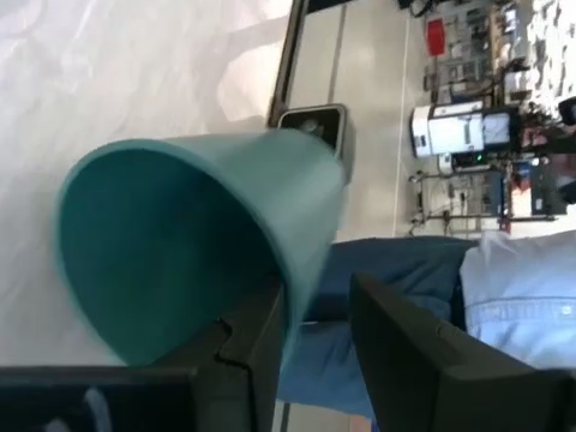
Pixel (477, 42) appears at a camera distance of 137.0 in.
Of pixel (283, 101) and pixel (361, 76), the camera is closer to pixel (283, 101).
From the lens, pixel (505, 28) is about 131.5 in away.
